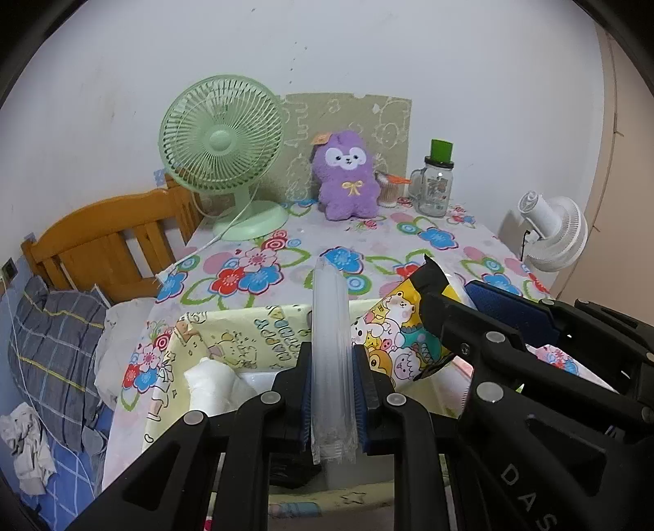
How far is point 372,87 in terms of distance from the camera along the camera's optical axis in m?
0.466

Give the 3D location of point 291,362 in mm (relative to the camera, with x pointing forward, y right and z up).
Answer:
(236, -37, -74)

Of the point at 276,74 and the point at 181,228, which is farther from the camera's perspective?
the point at 181,228

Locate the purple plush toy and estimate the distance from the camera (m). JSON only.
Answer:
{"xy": [347, 175], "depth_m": 0.500}

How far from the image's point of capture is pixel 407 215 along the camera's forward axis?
56.1 centimetres

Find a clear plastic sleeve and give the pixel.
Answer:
(330, 346)

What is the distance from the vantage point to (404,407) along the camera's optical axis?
0.069m

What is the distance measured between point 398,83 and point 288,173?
0.377m

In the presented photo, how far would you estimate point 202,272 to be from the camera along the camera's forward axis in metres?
0.407

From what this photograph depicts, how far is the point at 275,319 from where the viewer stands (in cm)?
20.3

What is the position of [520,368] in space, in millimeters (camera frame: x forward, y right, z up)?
(53, 54, -23)

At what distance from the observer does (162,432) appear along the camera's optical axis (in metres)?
0.122

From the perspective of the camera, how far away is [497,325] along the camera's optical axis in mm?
74

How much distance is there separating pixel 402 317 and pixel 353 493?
0.337 feet

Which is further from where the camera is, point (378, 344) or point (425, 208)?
point (425, 208)

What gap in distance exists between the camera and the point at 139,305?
45.5cm

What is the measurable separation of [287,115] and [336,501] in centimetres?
66.2

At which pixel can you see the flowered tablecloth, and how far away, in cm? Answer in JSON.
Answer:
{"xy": [442, 240], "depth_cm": 47.7}

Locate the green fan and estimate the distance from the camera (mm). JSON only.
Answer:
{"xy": [221, 138], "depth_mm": 312}

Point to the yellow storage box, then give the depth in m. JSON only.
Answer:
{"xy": [229, 331], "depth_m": 0.206}

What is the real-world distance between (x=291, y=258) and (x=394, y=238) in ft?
0.668
